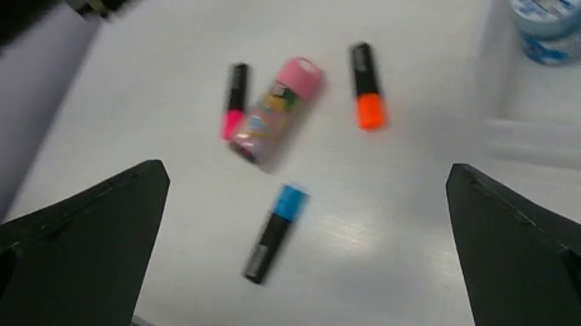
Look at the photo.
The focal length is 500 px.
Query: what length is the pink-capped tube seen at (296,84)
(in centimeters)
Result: 13.1
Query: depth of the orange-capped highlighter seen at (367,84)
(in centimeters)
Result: 52.7
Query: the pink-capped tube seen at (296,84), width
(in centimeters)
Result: 4.2
